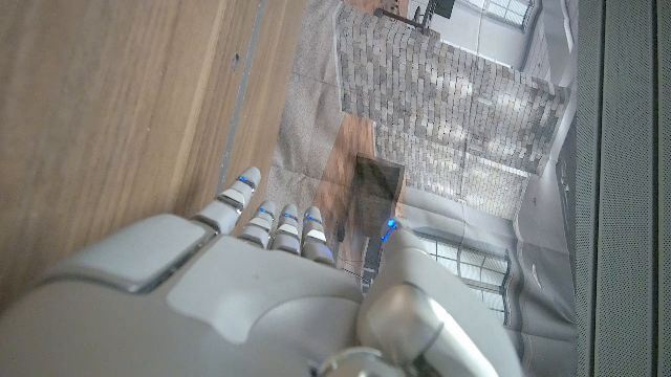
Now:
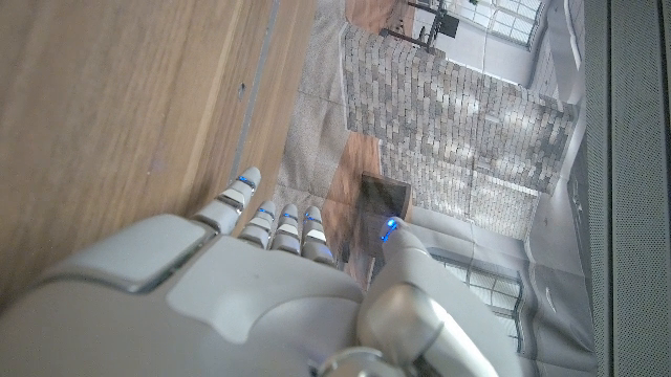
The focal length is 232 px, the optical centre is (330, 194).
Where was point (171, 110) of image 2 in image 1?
[168, 70]
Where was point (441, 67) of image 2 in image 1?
[436, 49]
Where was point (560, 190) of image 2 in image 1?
[548, 171]
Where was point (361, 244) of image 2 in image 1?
[355, 224]
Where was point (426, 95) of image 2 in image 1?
[420, 77]
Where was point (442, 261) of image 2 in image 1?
[435, 240]
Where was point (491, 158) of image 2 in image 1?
[483, 140]
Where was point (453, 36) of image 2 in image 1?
[448, 17]
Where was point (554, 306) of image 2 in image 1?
[539, 281]
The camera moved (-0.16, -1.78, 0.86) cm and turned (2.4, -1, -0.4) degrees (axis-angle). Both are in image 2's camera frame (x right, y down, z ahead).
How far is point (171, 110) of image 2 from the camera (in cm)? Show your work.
Same point in image 1: (168, 70)
Lens distortion: small, but non-square pixels can throw off triangulation
Depth by eye ~ 13.2 cm
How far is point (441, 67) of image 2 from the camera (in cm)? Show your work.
Same point in image 1: (436, 49)
Lens distortion: small, but non-square pixels can throw off triangulation
Depth by eye ~ 65.1 cm
